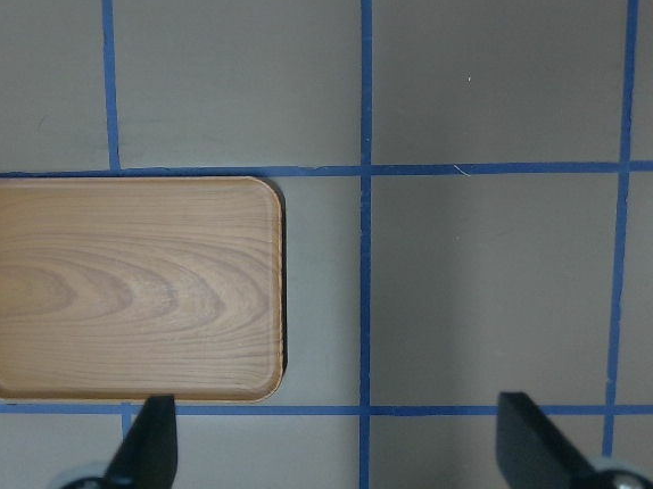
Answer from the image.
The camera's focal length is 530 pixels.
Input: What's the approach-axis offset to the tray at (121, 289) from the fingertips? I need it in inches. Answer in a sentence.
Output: The axial distance from the jaws to the tray at (121, 289) is 14.2 in.
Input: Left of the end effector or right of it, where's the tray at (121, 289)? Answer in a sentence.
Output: The side of the gripper that the tray at (121, 289) is on is the left.
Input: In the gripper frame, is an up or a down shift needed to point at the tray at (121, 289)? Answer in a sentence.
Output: In the gripper's frame, pointing straight at the tray at (121, 289) requires the gripper to move down.
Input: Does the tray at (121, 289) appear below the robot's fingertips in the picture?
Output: No.
